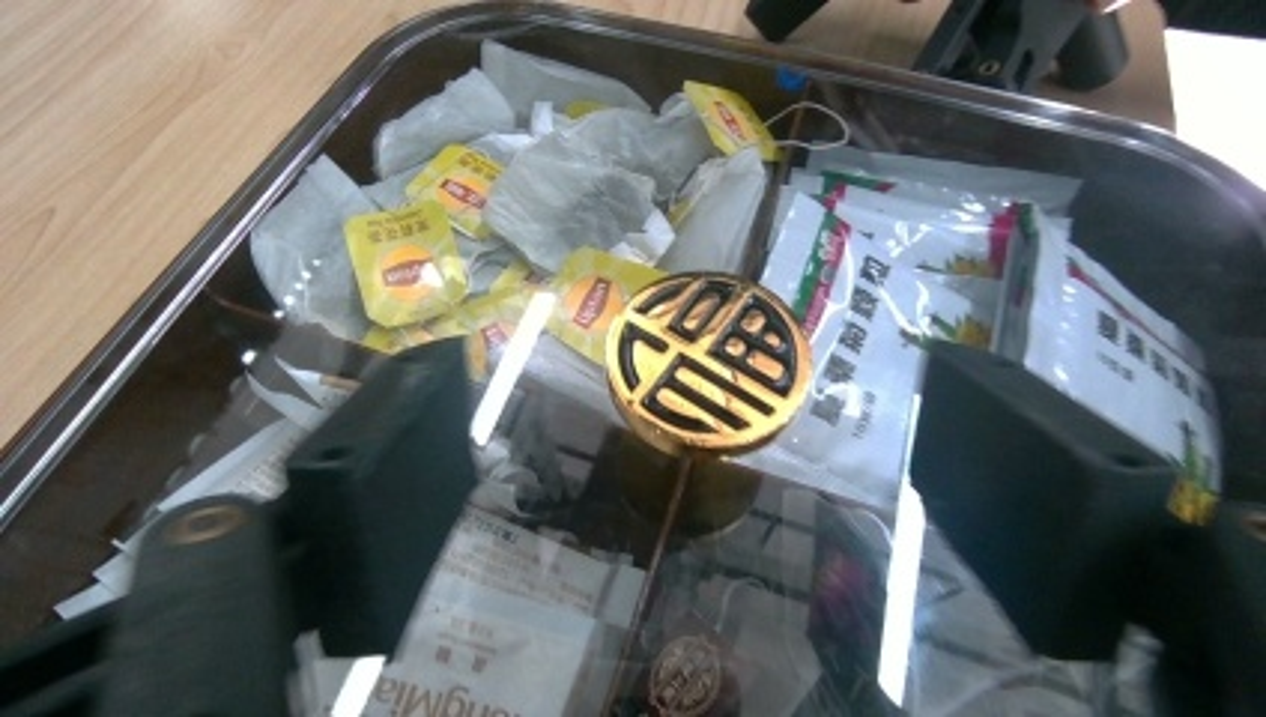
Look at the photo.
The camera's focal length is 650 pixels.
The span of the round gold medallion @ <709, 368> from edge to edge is 32 mm.
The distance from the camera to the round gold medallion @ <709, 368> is 102 mm.
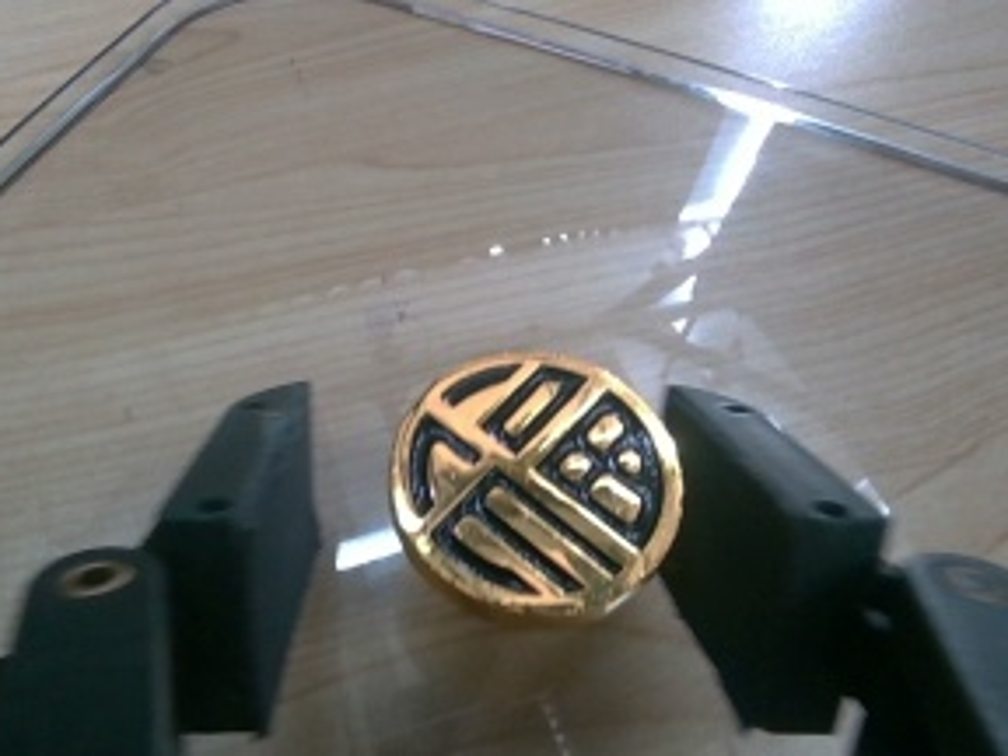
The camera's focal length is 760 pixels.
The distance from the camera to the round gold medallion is 76 mm.
